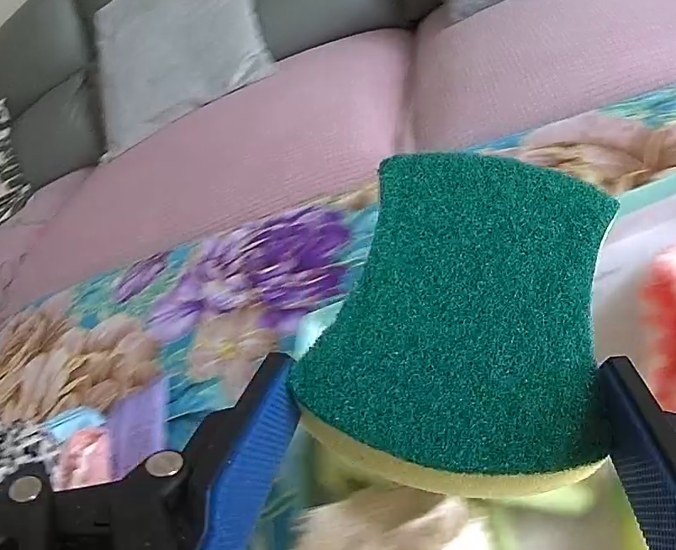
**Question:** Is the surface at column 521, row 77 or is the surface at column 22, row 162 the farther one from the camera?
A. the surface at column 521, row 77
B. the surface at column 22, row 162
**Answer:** B

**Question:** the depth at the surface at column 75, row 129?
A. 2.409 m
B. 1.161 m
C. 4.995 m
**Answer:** B

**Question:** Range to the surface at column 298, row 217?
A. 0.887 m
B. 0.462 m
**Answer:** B

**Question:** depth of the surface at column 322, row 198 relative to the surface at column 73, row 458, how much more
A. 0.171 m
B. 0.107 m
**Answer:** A

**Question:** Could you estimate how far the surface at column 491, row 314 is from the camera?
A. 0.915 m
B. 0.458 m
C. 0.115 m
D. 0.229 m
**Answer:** C

